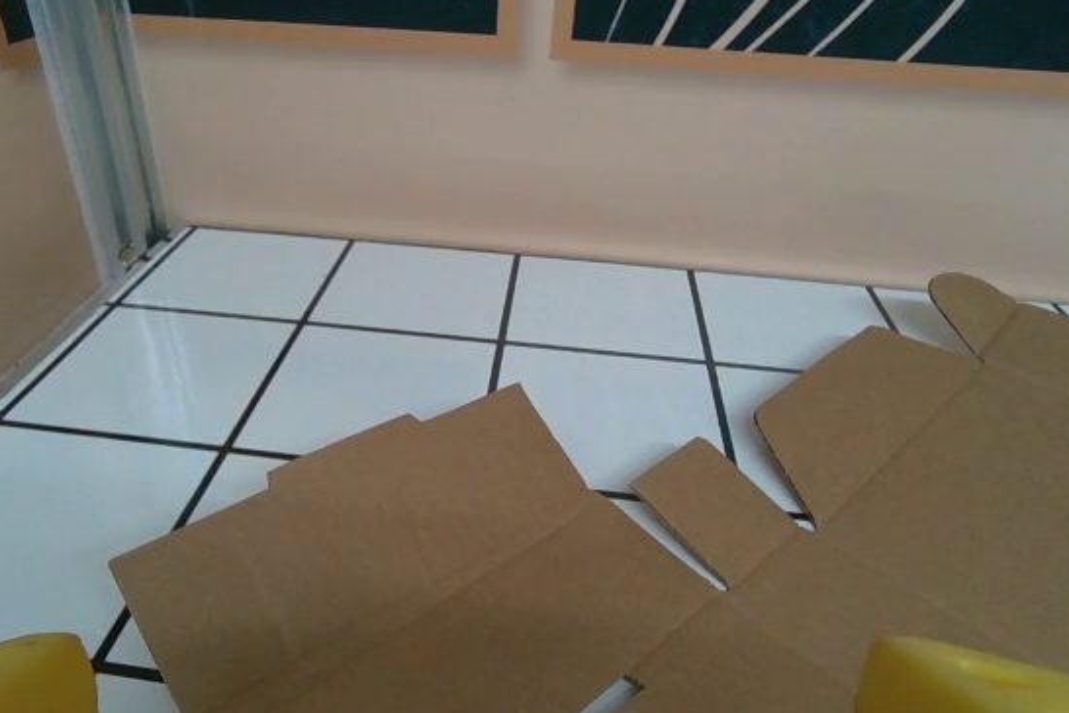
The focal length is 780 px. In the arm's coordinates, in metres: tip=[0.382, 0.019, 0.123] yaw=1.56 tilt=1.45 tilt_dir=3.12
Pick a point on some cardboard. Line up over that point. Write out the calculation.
Cardboard: pixel (374, 633)
Going straight down, the gripper lands: below the image
Error right in the image ≈ -0.025 m
Error up in the image ≈ 0.097 m
Image right, in the arm's axes = (cos(yaw), sin(yaw)) = (cos(1.56), sin(1.56)) = (0.011, 1.000)
Image up, in the arm's axes = (-sin(yaw), cos(yaw)) = (-1.000, 0.011)
Move = error right × image right + error up × image up = -0.025 × (0.011, 1.000) + 0.097 × (-1.000, 0.011) = (-0.097, -0.024) m
Goal = tip + move = (0.382, 0.019) + (-0.097, -0.024) = (0.285, -0.005) m
Distance to move = √((-0.097)² + (-0.024)²) = 0.100 m
Already lined up (within 0.02 m)? 0.100 ≥ 0.02, so no
